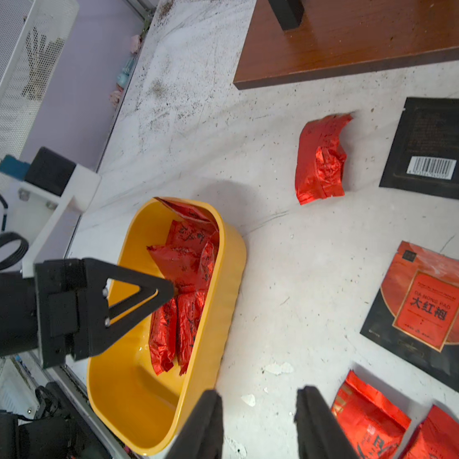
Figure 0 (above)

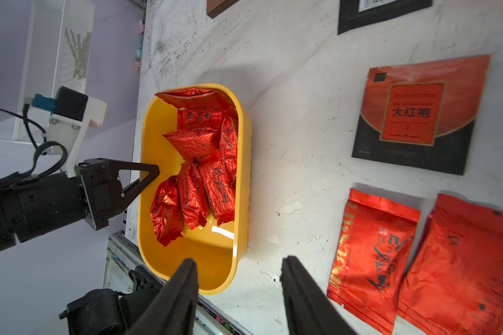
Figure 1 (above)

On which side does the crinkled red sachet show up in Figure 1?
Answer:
left
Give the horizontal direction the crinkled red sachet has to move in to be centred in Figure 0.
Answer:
left
